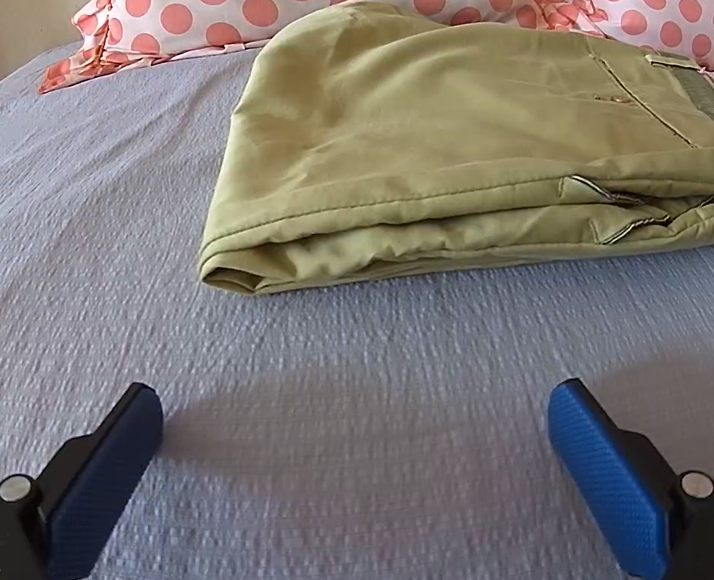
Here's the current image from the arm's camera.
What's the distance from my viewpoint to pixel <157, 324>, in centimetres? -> Roughly 13.7 cm from the viewpoint.
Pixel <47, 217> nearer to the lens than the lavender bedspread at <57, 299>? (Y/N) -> N
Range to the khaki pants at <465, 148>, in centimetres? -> I'd say 16.9 cm.
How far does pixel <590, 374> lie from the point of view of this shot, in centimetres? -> The camera is 12.2 cm from pixel <590, 374>.
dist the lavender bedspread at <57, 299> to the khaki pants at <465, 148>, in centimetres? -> 16.3 cm
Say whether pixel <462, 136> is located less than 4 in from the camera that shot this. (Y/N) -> N
